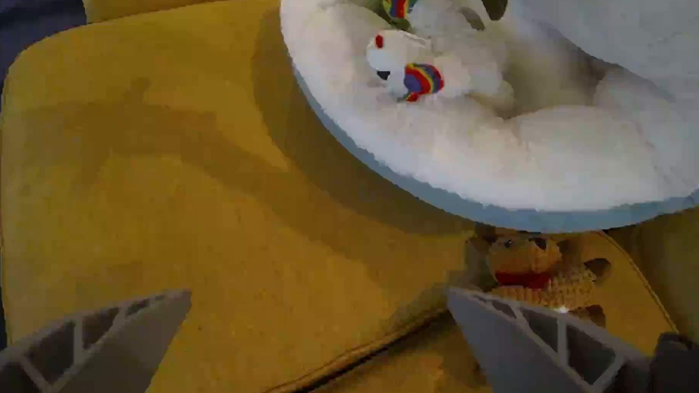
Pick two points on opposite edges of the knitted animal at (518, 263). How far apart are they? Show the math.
Physical span ≈ 12.4 cm
Opposite edges: (475, 251), (596, 285)
Span in pixels = √((596 - 475)² + (285 - 251)²) = 126 px
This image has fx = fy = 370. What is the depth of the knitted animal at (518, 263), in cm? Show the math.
Distance = focal length × physical span / span in pixels = 370 × 12.4 / 126 = 36.4 cm
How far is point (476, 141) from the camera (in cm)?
28.9
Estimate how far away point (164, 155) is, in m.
0.40
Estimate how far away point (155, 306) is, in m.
0.09
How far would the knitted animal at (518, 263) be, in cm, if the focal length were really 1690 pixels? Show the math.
Distance = focal length × physical span / span in pixels = 1690 × 12.4 / 126 = 166.3 cm
